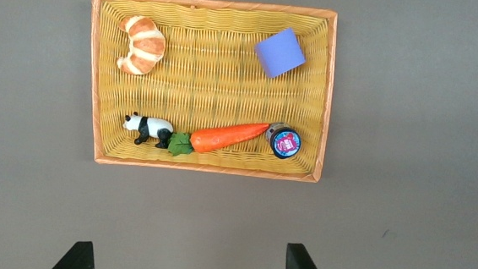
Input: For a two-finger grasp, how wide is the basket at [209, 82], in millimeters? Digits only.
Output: 278
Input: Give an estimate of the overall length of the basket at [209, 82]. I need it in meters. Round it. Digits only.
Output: 0.40
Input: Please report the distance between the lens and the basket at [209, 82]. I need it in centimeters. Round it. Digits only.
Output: 60
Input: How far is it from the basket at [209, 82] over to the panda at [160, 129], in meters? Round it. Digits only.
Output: 0.12
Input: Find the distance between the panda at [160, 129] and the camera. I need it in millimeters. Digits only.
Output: 585
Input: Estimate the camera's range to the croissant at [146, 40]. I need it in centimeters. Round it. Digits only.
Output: 54
